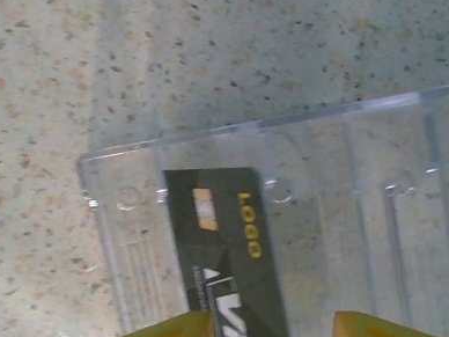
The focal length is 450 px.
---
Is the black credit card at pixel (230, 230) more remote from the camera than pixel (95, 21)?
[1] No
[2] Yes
1

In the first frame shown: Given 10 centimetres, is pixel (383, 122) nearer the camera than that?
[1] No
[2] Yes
1

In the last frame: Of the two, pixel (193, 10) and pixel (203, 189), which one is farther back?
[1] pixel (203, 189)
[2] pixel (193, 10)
2

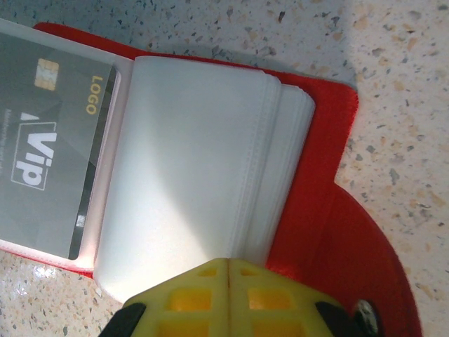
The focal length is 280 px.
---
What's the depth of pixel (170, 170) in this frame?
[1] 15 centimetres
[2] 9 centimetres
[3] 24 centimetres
2

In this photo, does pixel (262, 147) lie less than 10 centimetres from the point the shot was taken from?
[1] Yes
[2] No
1

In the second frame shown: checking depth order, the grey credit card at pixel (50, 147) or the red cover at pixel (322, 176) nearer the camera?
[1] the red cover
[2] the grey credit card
1

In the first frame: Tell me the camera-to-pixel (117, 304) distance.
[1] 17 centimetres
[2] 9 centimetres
1

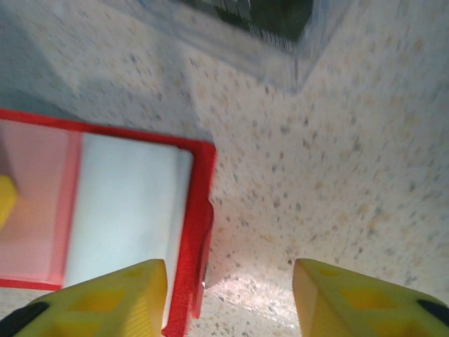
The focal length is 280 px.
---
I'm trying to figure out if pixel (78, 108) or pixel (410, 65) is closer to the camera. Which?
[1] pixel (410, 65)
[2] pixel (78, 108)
1

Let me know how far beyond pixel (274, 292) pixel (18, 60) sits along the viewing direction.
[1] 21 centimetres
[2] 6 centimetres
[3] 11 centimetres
2

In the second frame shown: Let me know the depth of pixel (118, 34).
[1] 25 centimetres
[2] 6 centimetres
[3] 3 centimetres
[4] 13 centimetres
4

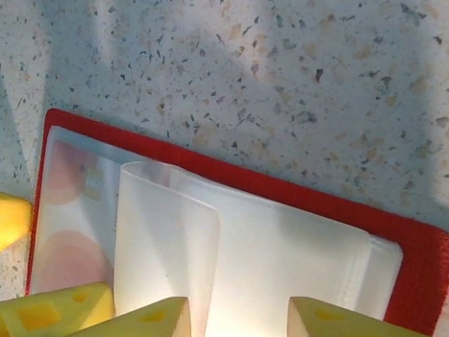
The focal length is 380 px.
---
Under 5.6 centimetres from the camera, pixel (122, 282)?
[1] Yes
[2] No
2

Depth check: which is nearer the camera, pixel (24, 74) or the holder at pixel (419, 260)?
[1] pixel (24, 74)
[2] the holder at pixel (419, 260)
2

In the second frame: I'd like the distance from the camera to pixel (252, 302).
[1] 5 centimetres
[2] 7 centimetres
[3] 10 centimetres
2

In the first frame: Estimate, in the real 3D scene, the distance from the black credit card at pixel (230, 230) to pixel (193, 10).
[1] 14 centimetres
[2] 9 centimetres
2

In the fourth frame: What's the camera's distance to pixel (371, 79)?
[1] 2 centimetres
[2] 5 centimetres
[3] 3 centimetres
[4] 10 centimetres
4

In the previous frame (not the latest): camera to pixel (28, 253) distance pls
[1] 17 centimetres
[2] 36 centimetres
1

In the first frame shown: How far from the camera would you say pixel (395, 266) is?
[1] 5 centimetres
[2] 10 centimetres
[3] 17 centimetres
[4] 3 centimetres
3

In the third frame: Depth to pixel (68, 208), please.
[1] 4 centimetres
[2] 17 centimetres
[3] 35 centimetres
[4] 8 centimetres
2

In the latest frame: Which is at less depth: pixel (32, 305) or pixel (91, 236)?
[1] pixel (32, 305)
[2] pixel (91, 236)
1

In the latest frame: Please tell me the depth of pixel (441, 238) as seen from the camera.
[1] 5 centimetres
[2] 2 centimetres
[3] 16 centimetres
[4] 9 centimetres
4

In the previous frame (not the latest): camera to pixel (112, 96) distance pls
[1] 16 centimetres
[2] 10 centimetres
1

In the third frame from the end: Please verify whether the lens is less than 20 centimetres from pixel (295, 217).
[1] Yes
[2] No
1

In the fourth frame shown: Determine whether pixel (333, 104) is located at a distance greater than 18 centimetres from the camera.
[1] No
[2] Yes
1

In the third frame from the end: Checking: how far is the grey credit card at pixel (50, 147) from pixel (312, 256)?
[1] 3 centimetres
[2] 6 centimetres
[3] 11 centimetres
3

